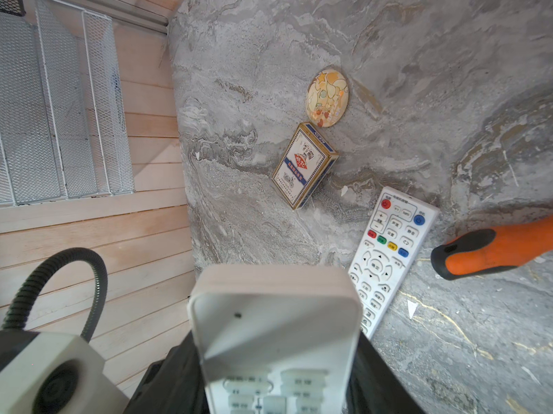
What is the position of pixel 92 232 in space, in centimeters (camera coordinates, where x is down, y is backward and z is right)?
(5.7, -55.4, -45.0)

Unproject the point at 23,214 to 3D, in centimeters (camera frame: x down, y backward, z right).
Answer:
(1.5, -47.3, -53.2)

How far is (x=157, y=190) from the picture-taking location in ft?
2.107

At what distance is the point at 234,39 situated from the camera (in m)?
0.377

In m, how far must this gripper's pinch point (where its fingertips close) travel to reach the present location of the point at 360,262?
0.182

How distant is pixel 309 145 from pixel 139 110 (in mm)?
537

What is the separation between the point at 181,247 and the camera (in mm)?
704

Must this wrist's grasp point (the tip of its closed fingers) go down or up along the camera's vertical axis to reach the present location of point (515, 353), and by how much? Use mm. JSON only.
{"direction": "down", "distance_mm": 59}

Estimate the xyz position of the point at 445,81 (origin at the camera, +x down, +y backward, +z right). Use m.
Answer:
(-0.096, -0.191, 0.138)

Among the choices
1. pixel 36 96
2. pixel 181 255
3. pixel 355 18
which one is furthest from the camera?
pixel 181 255

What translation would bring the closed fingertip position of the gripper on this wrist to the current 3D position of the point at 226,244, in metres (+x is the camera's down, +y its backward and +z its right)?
(0.028, -0.407, -0.106)

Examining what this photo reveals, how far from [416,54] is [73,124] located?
603 mm

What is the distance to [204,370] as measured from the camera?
0.077 meters

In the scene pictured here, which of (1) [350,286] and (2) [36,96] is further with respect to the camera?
(2) [36,96]

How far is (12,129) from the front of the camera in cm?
38.5

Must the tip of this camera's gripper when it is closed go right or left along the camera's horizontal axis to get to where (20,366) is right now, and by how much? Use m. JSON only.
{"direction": "left", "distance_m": 0.100}

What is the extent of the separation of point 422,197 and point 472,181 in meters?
0.037

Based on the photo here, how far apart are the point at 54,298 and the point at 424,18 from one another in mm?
790

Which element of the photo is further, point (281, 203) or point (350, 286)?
point (281, 203)

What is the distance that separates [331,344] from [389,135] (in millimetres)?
212

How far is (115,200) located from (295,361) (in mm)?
659

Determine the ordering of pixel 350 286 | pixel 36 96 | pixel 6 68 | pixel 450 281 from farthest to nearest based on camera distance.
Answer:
pixel 36 96 → pixel 6 68 → pixel 450 281 → pixel 350 286

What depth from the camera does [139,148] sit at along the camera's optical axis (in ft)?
1.987

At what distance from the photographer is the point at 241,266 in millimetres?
75

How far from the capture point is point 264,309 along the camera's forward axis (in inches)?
2.62

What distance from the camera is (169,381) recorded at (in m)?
0.066
